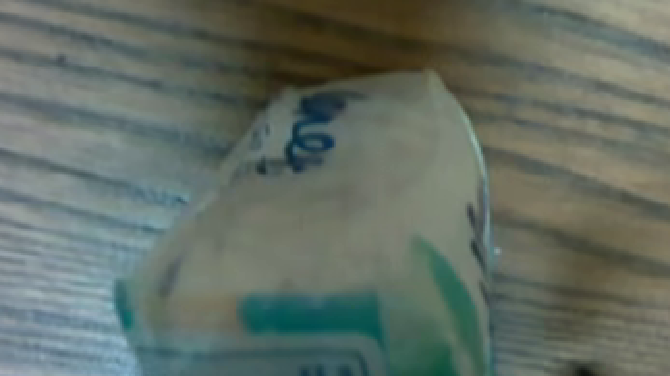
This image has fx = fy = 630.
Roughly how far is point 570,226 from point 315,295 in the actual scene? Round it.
Roughly 0.05 metres
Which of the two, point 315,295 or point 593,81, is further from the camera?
Point 593,81
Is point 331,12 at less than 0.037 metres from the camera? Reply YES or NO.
NO
